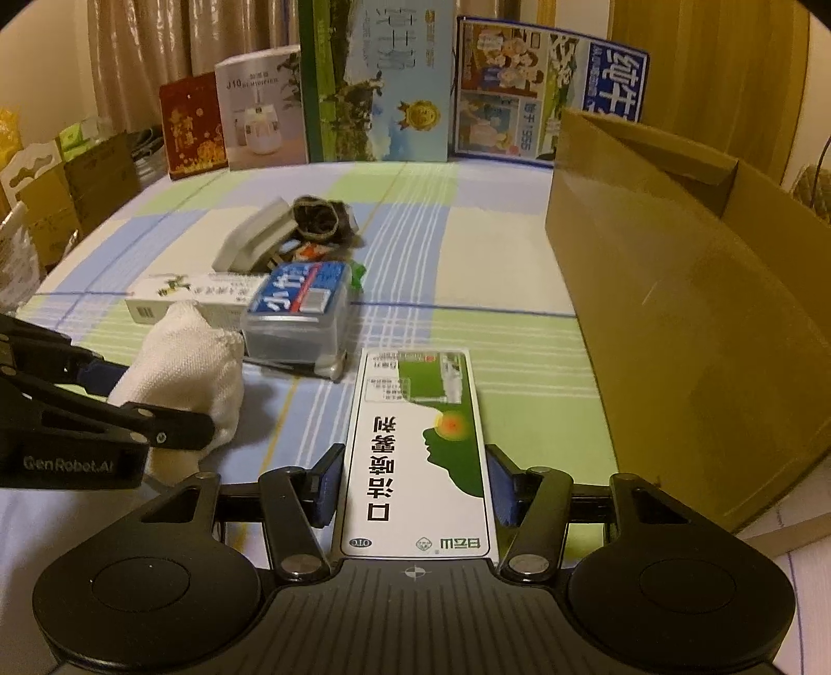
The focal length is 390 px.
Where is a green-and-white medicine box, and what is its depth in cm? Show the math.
Position in the image: (415, 442)
Edge pixels: (345, 455), (485, 452)
Size in the image = √((485 − 345)² + (455 − 452)²) = 140 px
Physical size ≈ 4.7 cm
Distance from the camera = focal length × physical size / size in the image = 390 × 4.7 / 140 = 13.1 cm
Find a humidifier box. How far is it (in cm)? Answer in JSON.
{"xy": [265, 111], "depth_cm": 44.3}
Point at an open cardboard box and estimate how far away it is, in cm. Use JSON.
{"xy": [700, 270], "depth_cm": 10.9}
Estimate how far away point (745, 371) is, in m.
0.086
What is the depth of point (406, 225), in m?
0.361
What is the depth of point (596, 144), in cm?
20.1
